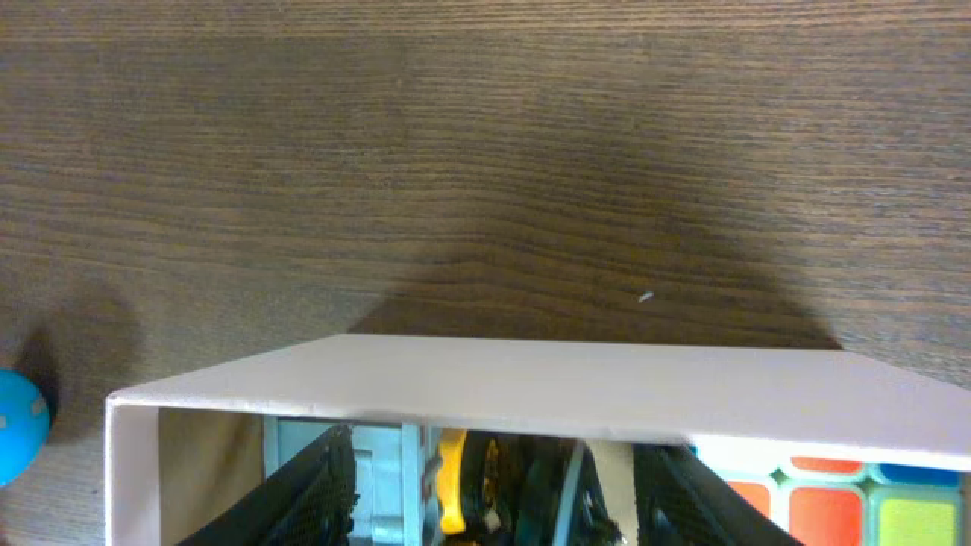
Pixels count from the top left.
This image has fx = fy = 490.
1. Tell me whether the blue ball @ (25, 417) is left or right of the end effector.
Left, I think.
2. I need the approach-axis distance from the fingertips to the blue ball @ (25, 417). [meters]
The blue ball @ (25, 417): 0.095 meters.
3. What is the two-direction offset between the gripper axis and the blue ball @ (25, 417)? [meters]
Move 0.201 meters left and 0.077 meters down.
